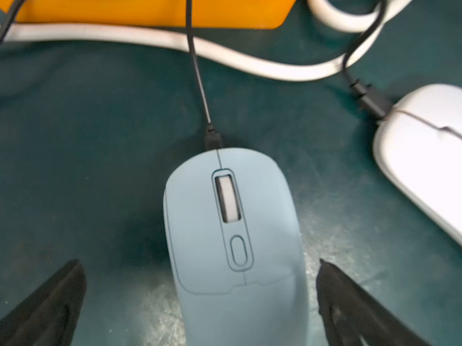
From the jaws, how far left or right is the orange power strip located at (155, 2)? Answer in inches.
left 0.8
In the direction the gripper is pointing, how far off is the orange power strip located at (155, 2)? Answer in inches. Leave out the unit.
2.7
